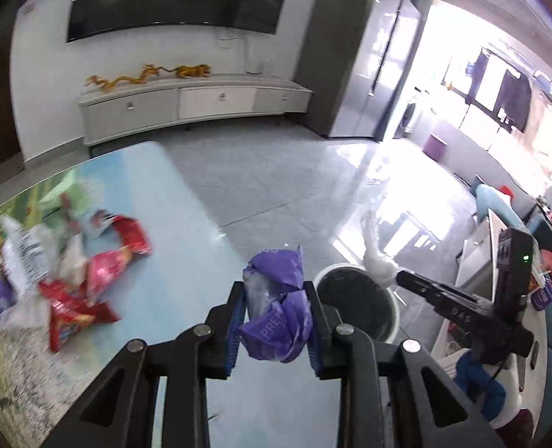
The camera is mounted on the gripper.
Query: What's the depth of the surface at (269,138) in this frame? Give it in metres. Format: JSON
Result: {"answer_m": 1.67}
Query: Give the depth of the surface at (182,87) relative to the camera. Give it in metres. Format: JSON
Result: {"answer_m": 1.14}
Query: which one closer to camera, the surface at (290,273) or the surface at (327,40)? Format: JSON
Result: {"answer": "surface at (290,273)"}
